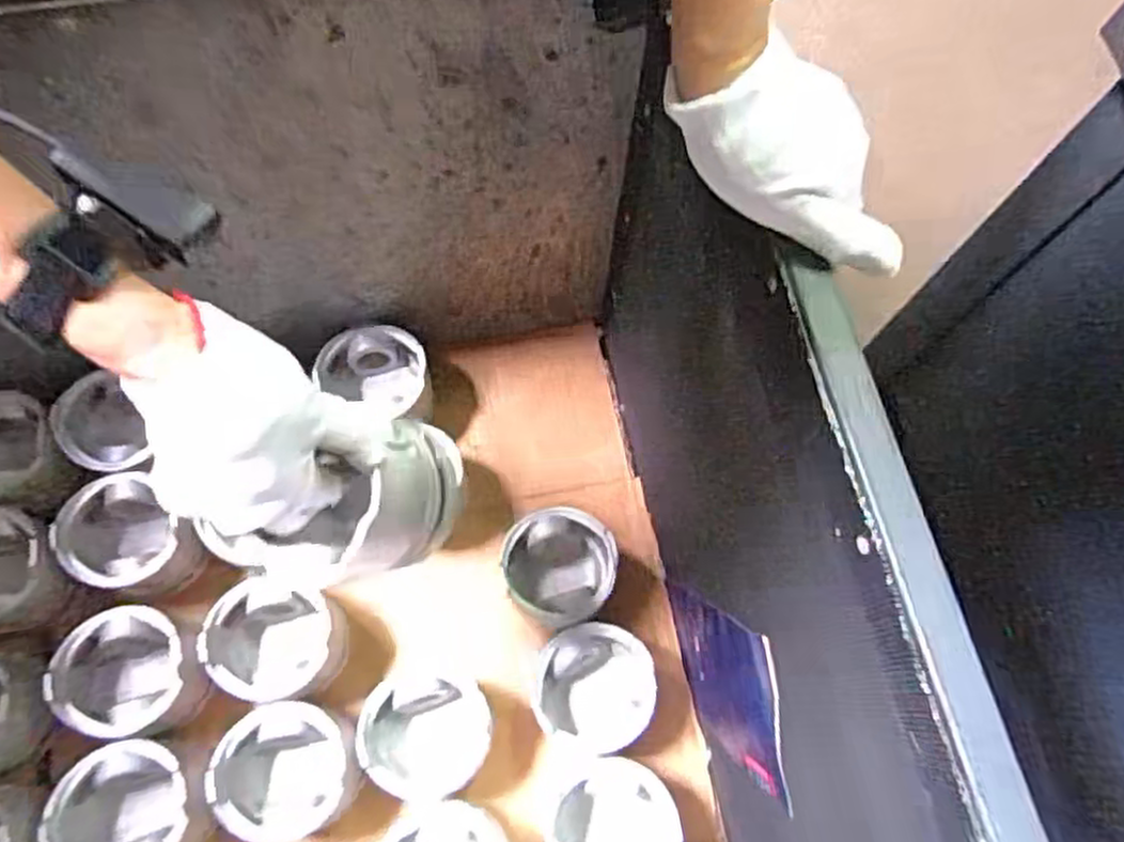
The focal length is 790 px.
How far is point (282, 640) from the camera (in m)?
0.66
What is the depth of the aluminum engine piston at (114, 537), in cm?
71.8
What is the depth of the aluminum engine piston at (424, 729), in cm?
69.0
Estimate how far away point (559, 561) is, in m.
0.70
